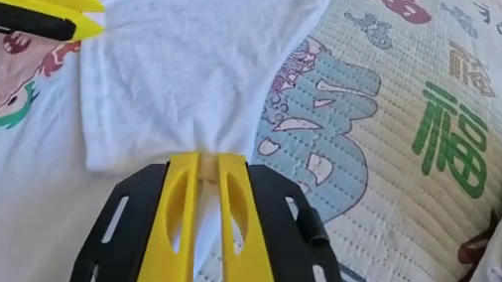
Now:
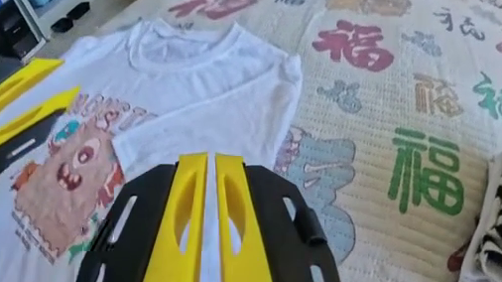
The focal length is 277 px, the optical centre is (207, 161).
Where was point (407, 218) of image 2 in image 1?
[428, 182]
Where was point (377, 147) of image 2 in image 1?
[406, 91]
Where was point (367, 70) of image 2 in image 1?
[402, 17]
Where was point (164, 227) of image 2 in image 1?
moved
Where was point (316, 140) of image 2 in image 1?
[337, 60]
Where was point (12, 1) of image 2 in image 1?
out of view
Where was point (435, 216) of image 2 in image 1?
[455, 192]
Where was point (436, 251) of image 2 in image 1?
[450, 233]
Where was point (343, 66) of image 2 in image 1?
[377, 3]
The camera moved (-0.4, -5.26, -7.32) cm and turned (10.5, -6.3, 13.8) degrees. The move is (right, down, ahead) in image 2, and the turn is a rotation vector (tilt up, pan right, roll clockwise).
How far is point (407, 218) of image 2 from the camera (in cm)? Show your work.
In image 1: (428, 182)
Lens distortion: too large to triangulate
Depth ≈ 22.4 cm
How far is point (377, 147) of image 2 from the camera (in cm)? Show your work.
In image 1: (406, 91)
Lens distortion: too large to triangulate
Depth ≈ 27.1 cm
